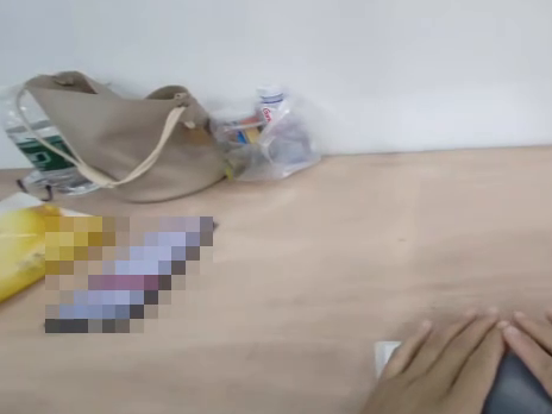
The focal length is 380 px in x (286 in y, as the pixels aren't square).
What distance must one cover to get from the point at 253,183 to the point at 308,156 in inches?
3.68

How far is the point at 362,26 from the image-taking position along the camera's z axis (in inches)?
20.09

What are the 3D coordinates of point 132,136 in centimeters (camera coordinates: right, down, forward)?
(-16.3, -11.9, 54.6)

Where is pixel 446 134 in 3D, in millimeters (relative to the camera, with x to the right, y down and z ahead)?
(255, -145, 547)

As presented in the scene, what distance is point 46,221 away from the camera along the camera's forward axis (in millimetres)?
555

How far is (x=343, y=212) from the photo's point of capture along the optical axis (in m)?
0.49

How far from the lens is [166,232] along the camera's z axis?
20.81 inches

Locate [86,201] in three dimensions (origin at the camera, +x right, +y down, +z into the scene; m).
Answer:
(-0.256, -0.024, 0.719)

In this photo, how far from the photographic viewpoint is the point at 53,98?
554mm

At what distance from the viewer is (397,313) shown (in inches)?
13.28

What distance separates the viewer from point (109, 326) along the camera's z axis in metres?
0.45

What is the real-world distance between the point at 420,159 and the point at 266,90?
0.27 m

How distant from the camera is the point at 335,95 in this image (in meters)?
0.58

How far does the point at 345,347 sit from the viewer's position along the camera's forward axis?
12.98 inches

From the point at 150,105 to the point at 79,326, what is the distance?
301mm
